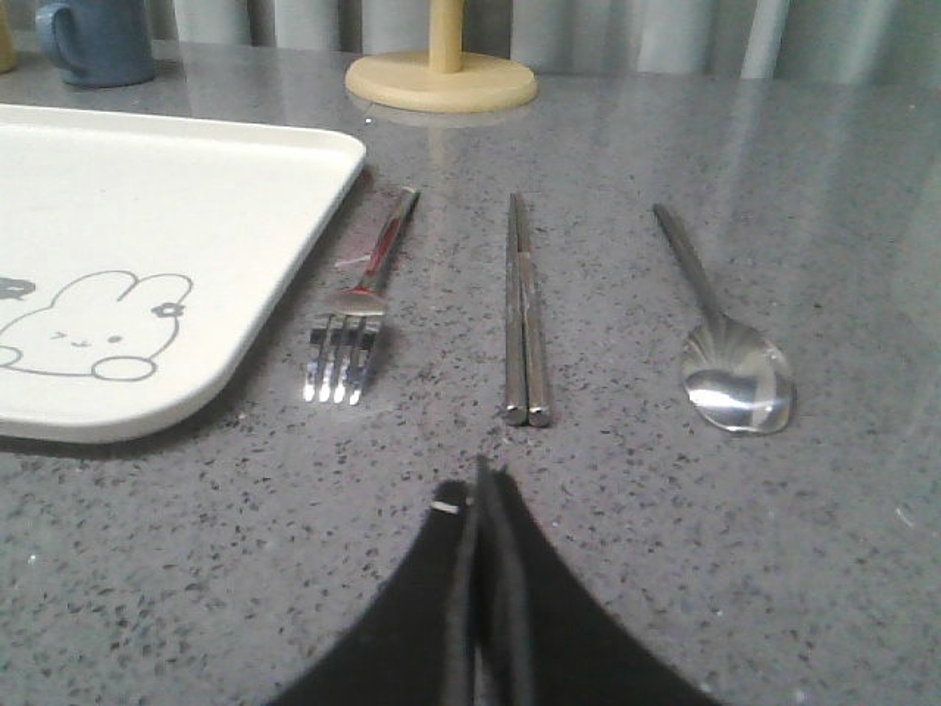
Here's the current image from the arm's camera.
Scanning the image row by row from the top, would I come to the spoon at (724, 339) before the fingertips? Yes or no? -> yes
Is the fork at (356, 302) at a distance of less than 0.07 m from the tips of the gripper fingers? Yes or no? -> no
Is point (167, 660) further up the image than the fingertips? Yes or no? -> no
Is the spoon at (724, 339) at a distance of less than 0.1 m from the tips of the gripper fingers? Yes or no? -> no
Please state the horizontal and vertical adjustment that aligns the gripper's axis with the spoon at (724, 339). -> right 0.092 m and down 0.025 m
